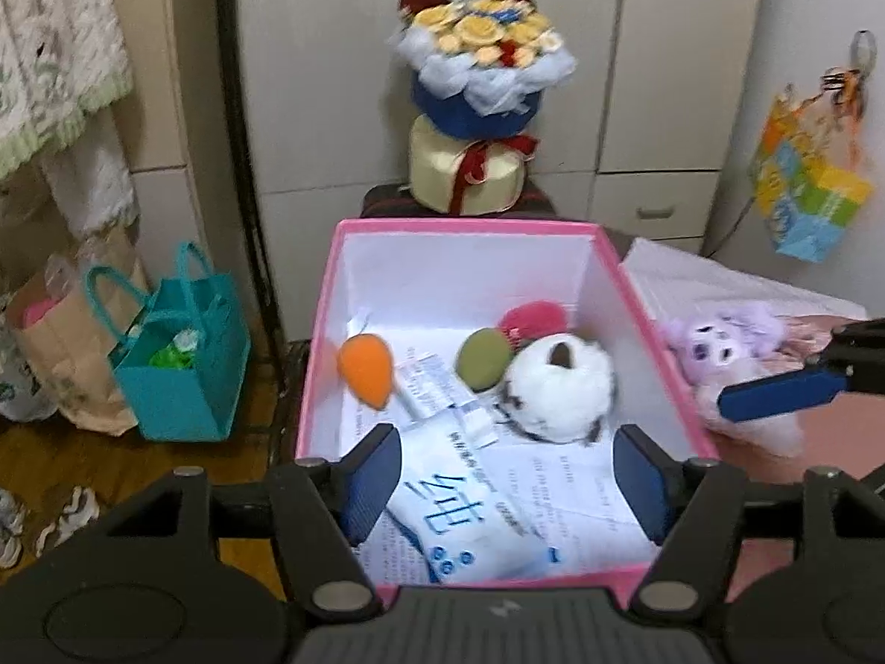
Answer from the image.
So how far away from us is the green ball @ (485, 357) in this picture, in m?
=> 0.413 m
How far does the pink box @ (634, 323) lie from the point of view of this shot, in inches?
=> 14.2 in
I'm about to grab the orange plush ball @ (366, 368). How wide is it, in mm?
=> 40 mm
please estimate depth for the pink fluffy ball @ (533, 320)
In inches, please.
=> 17.4 in
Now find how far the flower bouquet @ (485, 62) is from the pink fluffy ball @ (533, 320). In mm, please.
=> 430 mm
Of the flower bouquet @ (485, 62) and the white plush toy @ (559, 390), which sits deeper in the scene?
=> the flower bouquet
